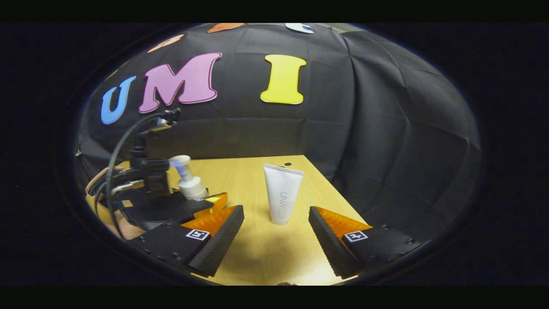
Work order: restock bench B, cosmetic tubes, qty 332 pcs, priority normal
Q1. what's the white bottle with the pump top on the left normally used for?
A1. It's normally used to dispense a liquid or foam, such as soap, by pressing the pump.

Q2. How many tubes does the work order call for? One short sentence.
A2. The work order calls for 332 pcs.

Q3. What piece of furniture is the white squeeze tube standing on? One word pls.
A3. Table

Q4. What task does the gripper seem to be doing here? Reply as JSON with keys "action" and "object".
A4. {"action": "approaching to grasp", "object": "white tube"}

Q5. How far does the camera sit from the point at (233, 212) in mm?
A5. It's 123 millimetres away.

